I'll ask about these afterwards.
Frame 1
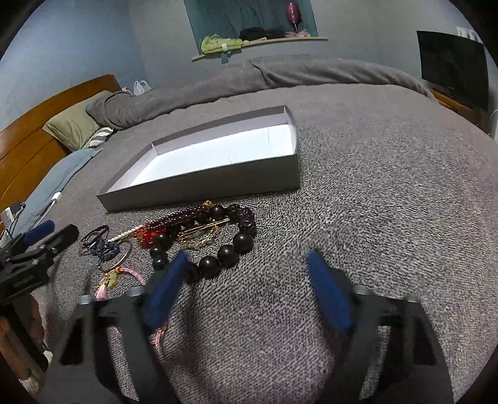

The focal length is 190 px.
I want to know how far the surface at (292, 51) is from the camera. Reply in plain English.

As far as I can tell, the surface at (292, 51) is 64.3 in from the camera.

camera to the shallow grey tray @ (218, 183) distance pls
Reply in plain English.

The shallow grey tray @ (218, 183) sits 7.2 in from the camera.

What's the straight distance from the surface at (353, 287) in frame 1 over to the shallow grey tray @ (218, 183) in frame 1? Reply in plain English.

In the real scene, the surface at (353, 287) in frame 1 and the shallow grey tray @ (218, 183) in frame 1 are separated by 5.7 in, point to point.

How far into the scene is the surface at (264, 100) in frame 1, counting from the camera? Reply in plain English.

The surface at (264, 100) in frame 1 appears at a camera distance of 20.3 in.

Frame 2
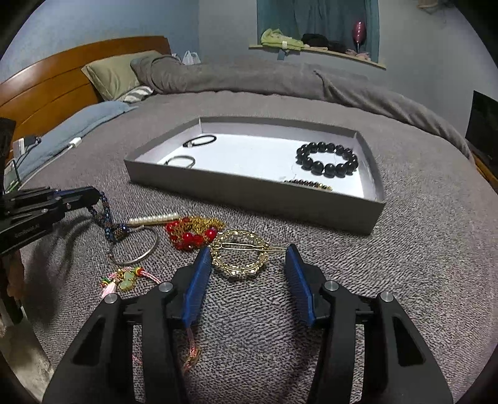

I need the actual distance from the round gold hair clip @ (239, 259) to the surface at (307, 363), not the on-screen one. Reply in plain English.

The surface at (307, 363) lies at a distance from the round gold hair clip @ (239, 259) of about 3.3 in.

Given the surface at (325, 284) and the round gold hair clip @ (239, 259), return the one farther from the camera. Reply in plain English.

Of the surface at (325, 284) and the round gold hair clip @ (239, 259), the camera is farther from the round gold hair clip @ (239, 259).

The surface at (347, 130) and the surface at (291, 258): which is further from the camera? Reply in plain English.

Between the surface at (347, 130) and the surface at (291, 258), the more distant from the lens is the surface at (347, 130).

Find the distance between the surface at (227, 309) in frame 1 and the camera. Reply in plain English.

Seen from the camera, the surface at (227, 309) in frame 1 lies at a depth of 4.3 in.

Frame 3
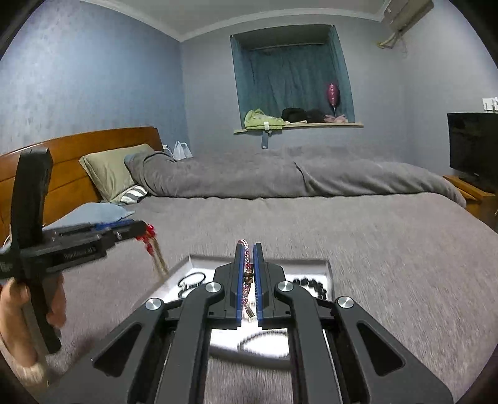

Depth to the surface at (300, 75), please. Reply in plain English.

The depth of the surface at (300, 75) is 90.8 in.

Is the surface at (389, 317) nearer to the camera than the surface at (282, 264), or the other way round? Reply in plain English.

Between the surface at (389, 317) and the surface at (282, 264), the nearer to the camera turns out to be the surface at (389, 317).

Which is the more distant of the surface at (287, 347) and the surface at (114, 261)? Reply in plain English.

In this photo, of the surface at (287, 347) and the surface at (114, 261), the more distant one is the surface at (114, 261).

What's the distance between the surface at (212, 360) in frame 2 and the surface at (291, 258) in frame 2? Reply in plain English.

A straight line from the surface at (212, 360) in frame 2 to the surface at (291, 258) in frame 2 would be 3.0 in long.

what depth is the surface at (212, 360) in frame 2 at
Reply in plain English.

Seen from the camera, the surface at (212, 360) in frame 2 lies at a depth of 3.2 in.

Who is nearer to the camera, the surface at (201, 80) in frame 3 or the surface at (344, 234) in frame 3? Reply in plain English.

Between the surface at (201, 80) in frame 3 and the surface at (344, 234) in frame 3, the one closer to the camera is the surface at (344, 234) in frame 3.

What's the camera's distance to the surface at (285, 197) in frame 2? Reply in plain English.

The distance between the camera and the surface at (285, 197) in frame 2 comes out to 5.9 in.

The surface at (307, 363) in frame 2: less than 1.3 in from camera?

no

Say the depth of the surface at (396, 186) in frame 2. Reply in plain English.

The camera is separated from the surface at (396, 186) in frame 2 by 7.7 in.

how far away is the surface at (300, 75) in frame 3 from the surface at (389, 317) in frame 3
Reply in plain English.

In the real scene, the surface at (389, 317) in frame 3 and the surface at (300, 75) in frame 3 are separated by 119.5 in, point to point.

